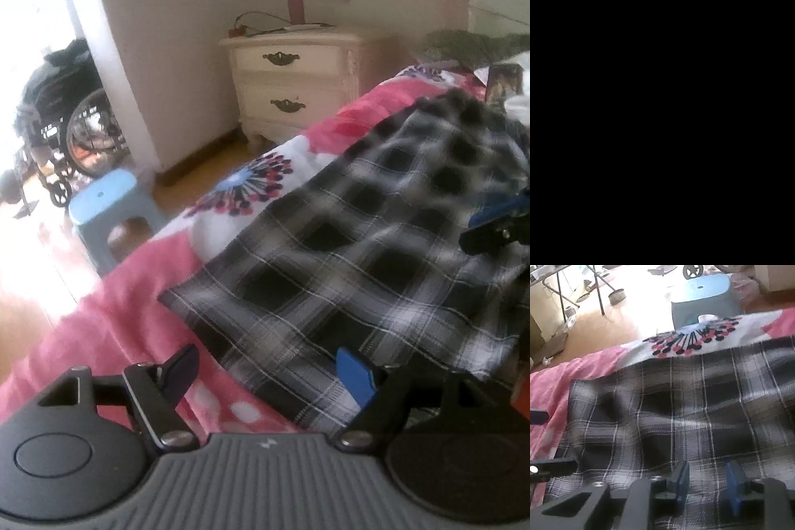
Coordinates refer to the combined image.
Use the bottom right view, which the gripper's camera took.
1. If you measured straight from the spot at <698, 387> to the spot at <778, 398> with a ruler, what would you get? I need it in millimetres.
82 mm
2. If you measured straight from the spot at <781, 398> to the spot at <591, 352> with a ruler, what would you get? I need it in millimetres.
1444 mm
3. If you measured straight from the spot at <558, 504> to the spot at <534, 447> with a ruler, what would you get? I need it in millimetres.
258 mm
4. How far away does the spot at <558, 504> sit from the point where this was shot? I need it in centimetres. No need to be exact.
7 cm
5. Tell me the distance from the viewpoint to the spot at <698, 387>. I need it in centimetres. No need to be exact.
25 cm
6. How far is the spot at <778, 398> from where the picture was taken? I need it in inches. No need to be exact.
8 in
